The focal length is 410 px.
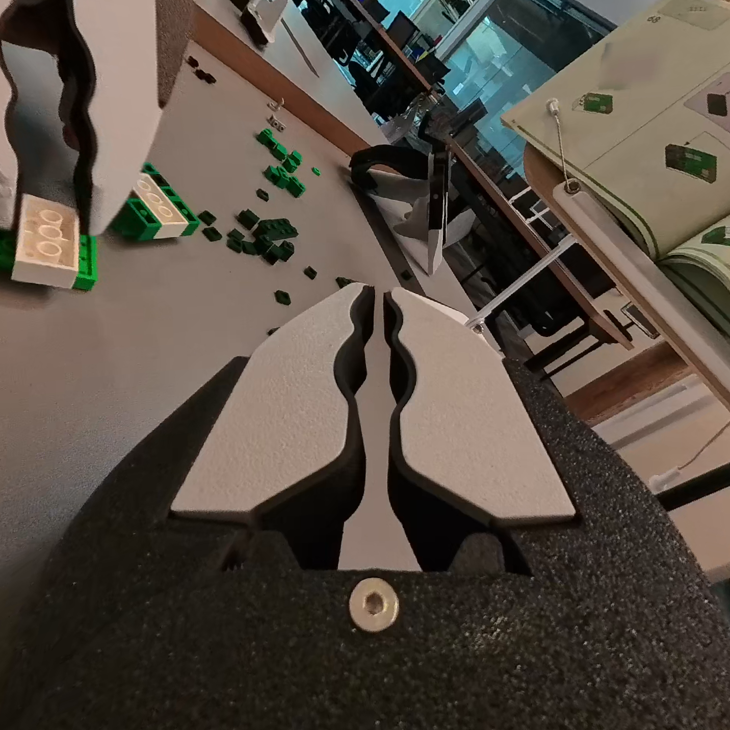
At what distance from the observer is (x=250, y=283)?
0.760 feet

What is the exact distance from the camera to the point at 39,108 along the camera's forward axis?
0.19 m

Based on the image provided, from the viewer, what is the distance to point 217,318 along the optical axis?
19.8cm

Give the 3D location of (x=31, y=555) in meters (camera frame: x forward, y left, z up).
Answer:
(0.109, 0.081, -0.045)

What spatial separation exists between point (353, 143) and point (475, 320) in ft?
1.06

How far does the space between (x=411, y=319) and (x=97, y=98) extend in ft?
0.44

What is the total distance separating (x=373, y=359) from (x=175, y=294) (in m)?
0.13

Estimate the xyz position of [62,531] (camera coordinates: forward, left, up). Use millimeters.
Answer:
(116, 79, -42)

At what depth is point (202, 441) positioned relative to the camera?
0.254 ft

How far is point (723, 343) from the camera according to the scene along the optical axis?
260 mm

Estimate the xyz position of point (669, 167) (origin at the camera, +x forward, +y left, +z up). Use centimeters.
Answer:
(27.2, -21.8, 14.2)

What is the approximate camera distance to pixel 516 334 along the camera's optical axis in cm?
373.6

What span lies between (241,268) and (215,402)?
16.6 centimetres

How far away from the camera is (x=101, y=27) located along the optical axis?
13.1cm

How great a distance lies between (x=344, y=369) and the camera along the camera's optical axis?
0.10 metres

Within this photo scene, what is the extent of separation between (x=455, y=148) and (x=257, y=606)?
2.25 meters

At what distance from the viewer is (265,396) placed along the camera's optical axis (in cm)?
8.6

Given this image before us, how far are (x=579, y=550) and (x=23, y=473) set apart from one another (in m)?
0.13
